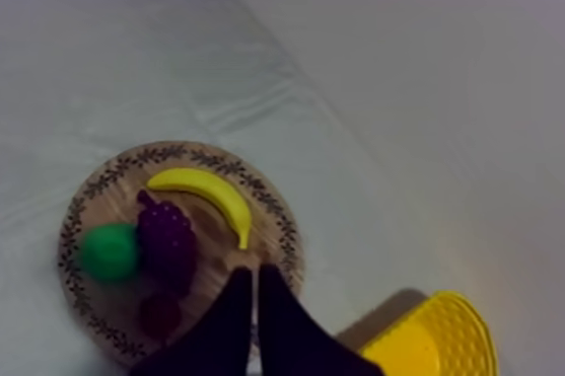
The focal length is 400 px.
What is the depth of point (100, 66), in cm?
53.6
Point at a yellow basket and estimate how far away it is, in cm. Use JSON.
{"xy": [435, 344], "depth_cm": 51.6}
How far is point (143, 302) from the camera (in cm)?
41.1
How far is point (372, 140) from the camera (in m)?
0.618
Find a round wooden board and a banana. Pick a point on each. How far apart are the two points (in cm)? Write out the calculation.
Round wooden board: pixel (104, 303), depth ≈ 40.9 cm
Banana: pixel (192, 180), depth ≈ 47.7 cm
Difference in the image plane ≈ 16.9 cm
Depth difference = 47.7 - 40.9 = 6.8 cm
Straight-line distance = sqrt(difference in the image plane^2 + depth difference^2) = sqrt(16.9^2 + 6.8^2) = 18.2 cm
